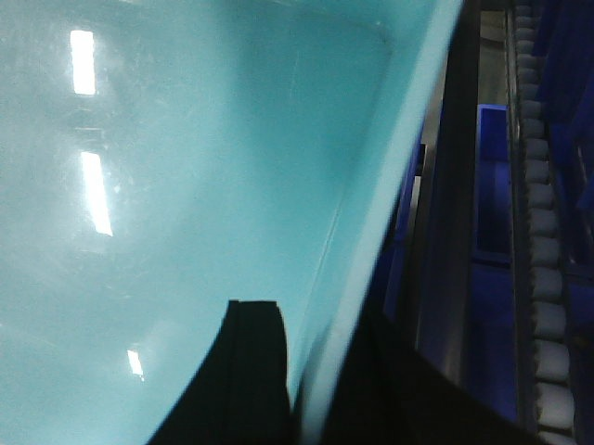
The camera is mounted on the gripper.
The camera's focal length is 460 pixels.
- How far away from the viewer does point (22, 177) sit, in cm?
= 19.1
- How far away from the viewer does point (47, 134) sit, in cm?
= 19.0
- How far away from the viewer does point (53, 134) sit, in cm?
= 19.0
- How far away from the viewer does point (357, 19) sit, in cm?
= 18.3
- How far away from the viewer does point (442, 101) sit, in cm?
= 45.9
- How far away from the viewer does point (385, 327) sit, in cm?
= 9.2
